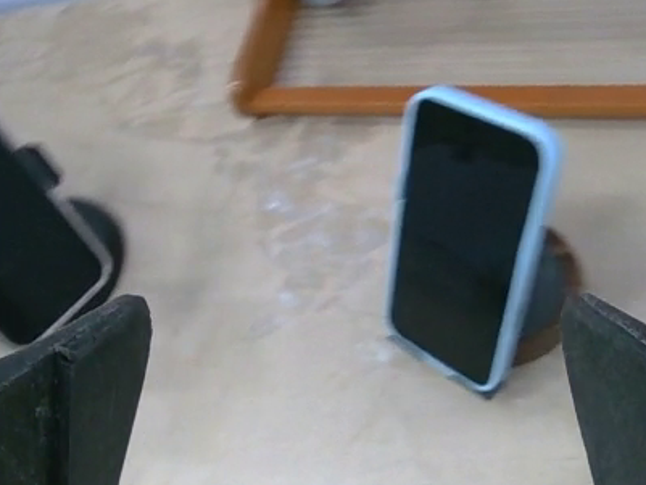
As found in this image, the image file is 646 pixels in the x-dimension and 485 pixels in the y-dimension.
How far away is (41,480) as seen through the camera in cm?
10.2

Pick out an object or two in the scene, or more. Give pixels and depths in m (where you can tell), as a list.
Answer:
- blue phone [466,234]: 0.326 m
- small round brown stand [545,295]

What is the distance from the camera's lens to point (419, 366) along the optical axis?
399mm

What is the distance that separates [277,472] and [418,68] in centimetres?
28.6

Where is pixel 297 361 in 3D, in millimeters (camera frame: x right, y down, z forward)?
(-15, 72, 428)

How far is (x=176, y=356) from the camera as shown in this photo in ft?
1.50

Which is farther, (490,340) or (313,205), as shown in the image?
(313,205)

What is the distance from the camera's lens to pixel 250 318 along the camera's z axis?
17.79 inches

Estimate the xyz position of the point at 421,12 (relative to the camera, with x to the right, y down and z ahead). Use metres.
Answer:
(0.074, -0.171, 0.516)

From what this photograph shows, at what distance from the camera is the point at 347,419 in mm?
401

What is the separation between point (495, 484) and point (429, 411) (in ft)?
0.17

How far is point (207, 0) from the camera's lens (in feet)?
2.00

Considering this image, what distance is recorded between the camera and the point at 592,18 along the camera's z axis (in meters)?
0.46

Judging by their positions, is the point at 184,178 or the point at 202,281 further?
the point at 184,178

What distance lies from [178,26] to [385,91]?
230 mm

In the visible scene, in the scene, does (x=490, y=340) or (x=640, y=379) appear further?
(x=490, y=340)

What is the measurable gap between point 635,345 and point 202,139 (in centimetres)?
46.0

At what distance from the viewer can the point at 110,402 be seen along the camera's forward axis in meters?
0.13
